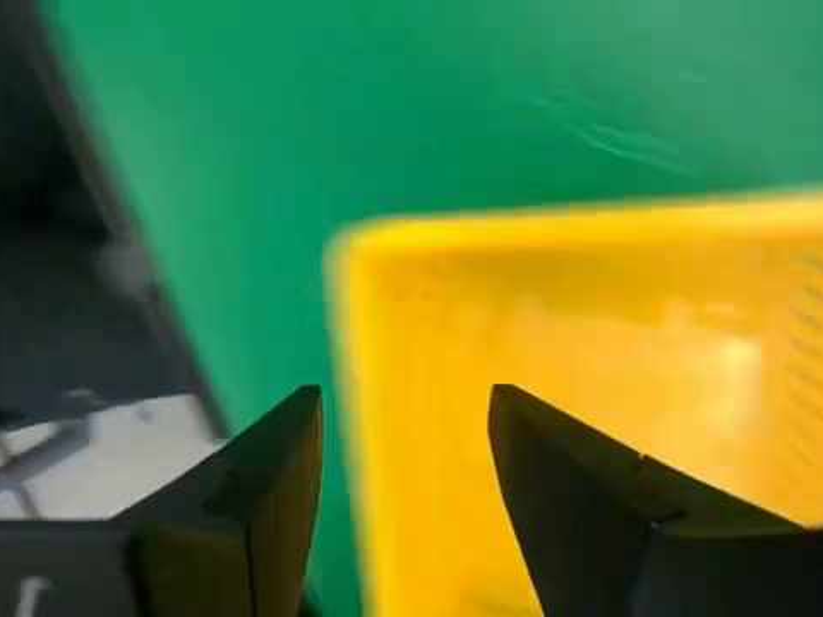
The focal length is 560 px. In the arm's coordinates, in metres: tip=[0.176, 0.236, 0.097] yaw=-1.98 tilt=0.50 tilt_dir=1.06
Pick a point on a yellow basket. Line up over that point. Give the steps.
Yellow basket: pixel (607, 343)
Spot straight below the gripper: (516, 293)
Gap right in the picture ≈ 0.030 m
Gap up in the picture ≈ -0.013 m
Picture right, in the arm's axes = (cos(yaw), sin(yaw)) = (cos(-1.98), sin(-1.98)) = (-0.398, -0.917)
Picture up, in the arm's axes = (-sin(yaw), cos(yaw)) = (0.917, -0.398)
Move = gap right × picture right + gap up × picture up = 0.030 × (-0.398, -0.917) + (-0.013) × (0.917, -0.398) = (-0.024, -0.022) m
Goal = tip + move = (0.176, 0.236) + (-0.024, -0.022) = (0.152, 0.214) m
Length of the move = √((-0.024)² + (-0.022)²) = 0.033 m
Lined up to begin with (within 0.02 m)? 0.033 ≥ 0.02, so no
